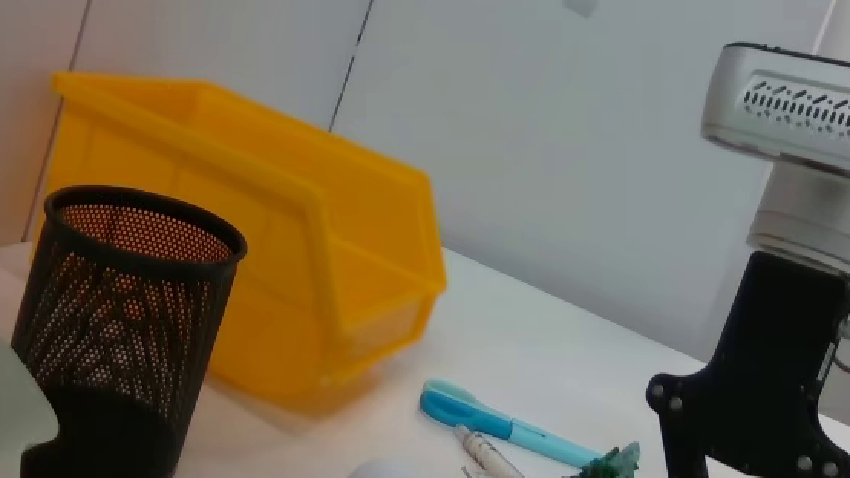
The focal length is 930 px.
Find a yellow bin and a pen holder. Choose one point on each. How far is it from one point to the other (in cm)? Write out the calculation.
Yellow bin: pixel (284, 225), depth: about 46.6 cm
Pen holder: pixel (124, 333), depth: about 35.5 cm
Gap across the image: about 5.6 cm
Depth gap = 46.6 - 35.5 = 11.1 cm
Distance = sqrt(gap across the image^2 + depth gap^2) = sqrt(5.6^2 + 11.1^2) = 12.4 cm
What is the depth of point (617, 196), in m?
0.879
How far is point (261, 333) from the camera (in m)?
0.480
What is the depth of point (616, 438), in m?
0.585
